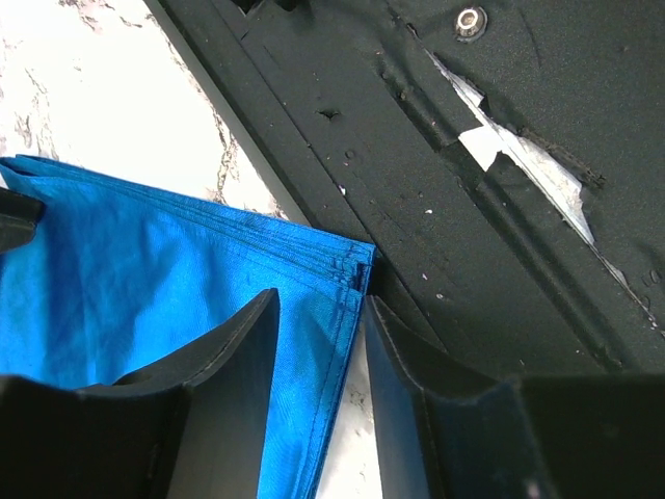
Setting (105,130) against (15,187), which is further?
(15,187)

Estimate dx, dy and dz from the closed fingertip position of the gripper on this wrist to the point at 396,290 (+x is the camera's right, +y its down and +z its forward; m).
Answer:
(0.030, -0.005, 0.010)

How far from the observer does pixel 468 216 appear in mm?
145

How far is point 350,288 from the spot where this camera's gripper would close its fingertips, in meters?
0.016

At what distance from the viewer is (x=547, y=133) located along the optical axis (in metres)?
0.130

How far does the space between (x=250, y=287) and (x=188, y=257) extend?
0.127ft

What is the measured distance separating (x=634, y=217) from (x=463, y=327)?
63mm

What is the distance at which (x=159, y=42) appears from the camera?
21.2cm

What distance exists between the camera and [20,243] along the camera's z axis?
23.4 cm

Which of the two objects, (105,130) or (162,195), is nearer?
(162,195)

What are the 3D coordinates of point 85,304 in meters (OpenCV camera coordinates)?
(-0.145, 0.029, 0.234)

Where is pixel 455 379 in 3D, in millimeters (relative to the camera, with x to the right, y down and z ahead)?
(22, 23, 73)

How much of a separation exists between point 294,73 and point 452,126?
0.243 feet

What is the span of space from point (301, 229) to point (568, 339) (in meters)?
0.106

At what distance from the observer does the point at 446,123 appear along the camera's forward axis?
147 mm

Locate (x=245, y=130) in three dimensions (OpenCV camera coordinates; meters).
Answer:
(-0.042, -0.058, 0.189)

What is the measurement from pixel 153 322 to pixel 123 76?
0.452ft

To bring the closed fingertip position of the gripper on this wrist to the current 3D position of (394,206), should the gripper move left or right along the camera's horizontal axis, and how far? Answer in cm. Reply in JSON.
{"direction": "right", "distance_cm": 2.9}

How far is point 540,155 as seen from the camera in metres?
0.131

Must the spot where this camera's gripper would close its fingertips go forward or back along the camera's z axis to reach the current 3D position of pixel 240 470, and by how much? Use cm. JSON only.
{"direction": "back", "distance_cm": 5.4}

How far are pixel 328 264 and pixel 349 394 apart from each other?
0.177ft

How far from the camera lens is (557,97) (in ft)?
0.422

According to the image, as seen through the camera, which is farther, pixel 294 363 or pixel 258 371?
pixel 294 363

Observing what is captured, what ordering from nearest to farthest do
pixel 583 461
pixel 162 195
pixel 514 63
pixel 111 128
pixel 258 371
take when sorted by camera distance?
pixel 583 461 → pixel 258 371 → pixel 514 63 → pixel 162 195 → pixel 111 128

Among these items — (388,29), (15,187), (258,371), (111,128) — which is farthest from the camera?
(15,187)

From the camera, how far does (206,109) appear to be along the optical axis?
19.8cm

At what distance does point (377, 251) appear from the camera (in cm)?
16.2
